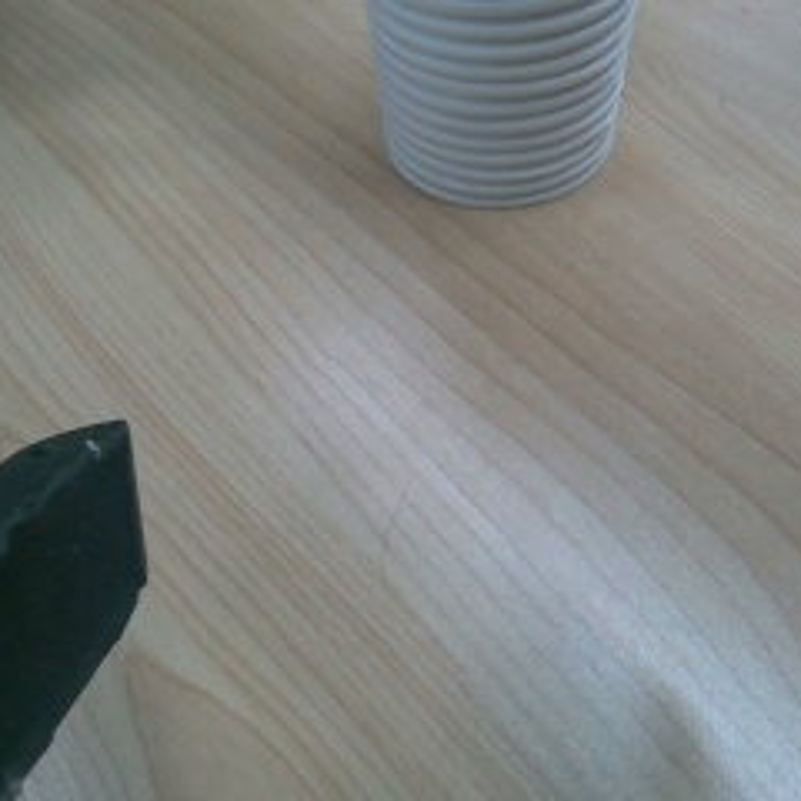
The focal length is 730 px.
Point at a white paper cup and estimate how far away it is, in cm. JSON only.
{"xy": [498, 71], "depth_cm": 17.8}
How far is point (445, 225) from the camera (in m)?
0.212
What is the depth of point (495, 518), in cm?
16.0
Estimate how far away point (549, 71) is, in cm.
18.0
